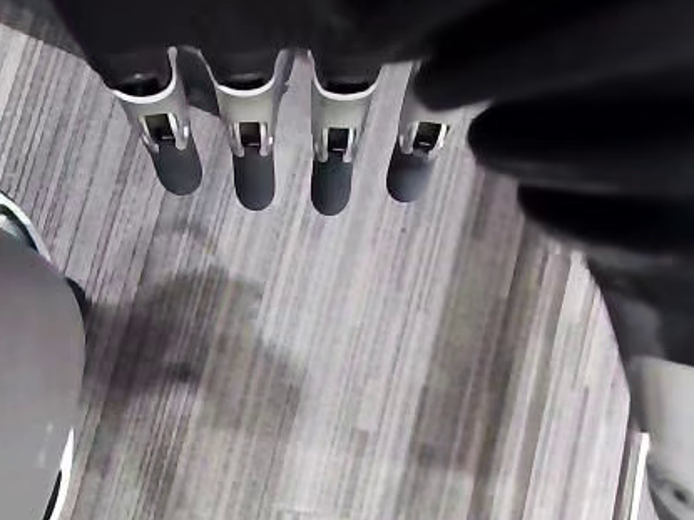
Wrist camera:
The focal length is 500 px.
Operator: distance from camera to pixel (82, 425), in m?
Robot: 0.534 meters, roughly.
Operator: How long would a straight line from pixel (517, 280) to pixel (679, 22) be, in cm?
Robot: I'd say 79.6 centimeters.
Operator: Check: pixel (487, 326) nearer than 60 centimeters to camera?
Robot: No.
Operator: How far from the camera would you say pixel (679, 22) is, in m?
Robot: Estimated at 0.054 meters.
